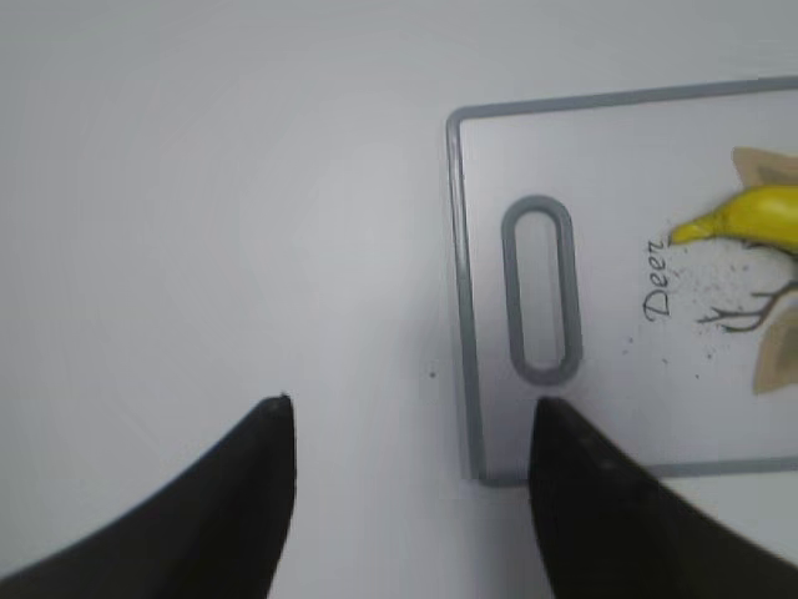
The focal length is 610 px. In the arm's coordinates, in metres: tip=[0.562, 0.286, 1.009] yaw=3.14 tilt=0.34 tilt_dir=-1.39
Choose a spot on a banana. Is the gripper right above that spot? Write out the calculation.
Banana: at (761, 215)
Going straight down, the gripper lands at: (434, 328)
Gap right in the picture ≈ 0.171 m
Gap up in the picture ≈ 0.065 m
Picture right, in the arm's axes = (cos(yaw), sin(yaw)) = (cos(3.14), sin(3.14)) = (-1.000, 0.002)
Picture up, in the arm's axes = (-sin(yaw), cos(yaw)) = (-0.002, -1.000)
Move = gap right × picture right + gap up × picture up = 0.171 × (-1.000, 0.002) + 0.065 × (-0.002, -1.000) = (-0.171, -0.065) m
New position = tip + move = (0.562, 0.286) + (-0.171, -0.065) = (0.391, 0.221) m
Distance to move = √((-0.171)² + (-0.065)²) = 0.183 m
Lined up (within 0.02 m)? 0.183 ≥ 0.02, so no
